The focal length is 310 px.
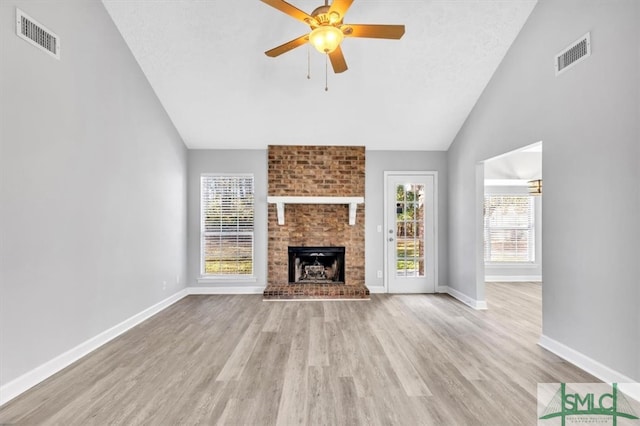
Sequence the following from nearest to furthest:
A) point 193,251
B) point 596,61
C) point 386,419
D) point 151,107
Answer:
point 386,419 < point 596,61 < point 151,107 < point 193,251

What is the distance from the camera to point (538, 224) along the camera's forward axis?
648cm

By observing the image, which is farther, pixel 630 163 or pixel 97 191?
pixel 97 191

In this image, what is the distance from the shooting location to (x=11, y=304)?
86.7 inches

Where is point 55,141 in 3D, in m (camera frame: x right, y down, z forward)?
(-2.24, -0.61, 2.60)

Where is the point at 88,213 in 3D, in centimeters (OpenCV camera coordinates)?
(-224, 0, 297)

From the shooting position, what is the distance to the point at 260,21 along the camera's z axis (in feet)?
11.1

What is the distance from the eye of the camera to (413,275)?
17.7 ft

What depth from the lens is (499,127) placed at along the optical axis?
3867mm

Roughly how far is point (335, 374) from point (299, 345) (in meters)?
0.68

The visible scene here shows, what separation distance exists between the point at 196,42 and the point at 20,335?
3.28 m

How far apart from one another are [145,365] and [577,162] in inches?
166

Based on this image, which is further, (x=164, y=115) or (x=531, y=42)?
(x=164, y=115)

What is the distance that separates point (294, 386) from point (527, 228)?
6378mm

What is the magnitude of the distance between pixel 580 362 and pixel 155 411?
3.39 m

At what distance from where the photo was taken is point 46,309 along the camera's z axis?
2477mm

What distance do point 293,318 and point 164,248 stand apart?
2144 mm

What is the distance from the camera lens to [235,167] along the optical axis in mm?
5328

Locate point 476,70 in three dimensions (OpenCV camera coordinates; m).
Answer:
(1.99, -1.82, 3.91)

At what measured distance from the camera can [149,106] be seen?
4074mm

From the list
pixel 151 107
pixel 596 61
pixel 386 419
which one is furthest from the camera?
pixel 151 107

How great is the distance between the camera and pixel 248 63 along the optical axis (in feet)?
12.6
